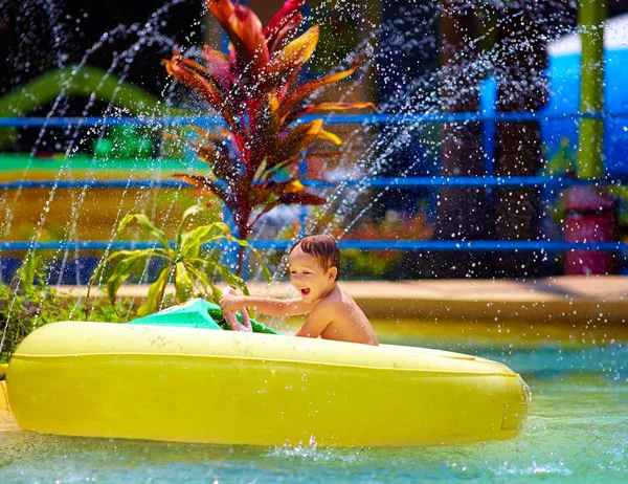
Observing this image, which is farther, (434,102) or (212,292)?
(434,102)

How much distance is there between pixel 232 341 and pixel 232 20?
4.67 m

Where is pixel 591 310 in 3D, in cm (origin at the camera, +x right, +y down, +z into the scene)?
(174, 43, 1418)

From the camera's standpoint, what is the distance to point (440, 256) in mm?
19118

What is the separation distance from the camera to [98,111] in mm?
21796

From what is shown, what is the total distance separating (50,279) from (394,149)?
14.8 ft

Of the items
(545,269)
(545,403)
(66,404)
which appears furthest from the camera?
(545,269)

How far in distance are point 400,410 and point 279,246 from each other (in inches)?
302

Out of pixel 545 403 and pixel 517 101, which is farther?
pixel 517 101

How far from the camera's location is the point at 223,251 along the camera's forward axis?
14837mm

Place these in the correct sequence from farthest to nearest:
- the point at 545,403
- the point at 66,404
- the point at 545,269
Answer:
1. the point at 545,269
2. the point at 545,403
3. the point at 66,404

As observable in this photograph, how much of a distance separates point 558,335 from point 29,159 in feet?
25.0

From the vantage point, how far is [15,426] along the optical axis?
8158 mm

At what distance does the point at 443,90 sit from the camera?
65.3 ft

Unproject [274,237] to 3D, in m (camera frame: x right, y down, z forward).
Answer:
(-0.33, -0.04, 18.96)

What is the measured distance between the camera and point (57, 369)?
7.31 m

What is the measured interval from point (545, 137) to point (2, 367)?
10.3 m

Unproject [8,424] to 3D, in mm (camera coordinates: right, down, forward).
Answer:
(-1109, 664, 8212)

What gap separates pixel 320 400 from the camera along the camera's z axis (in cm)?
715

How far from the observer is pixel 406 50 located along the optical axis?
2039cm

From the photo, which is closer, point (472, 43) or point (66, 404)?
point (66, 404)

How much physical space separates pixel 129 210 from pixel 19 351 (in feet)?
36.9

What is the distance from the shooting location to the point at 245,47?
11.7 meters
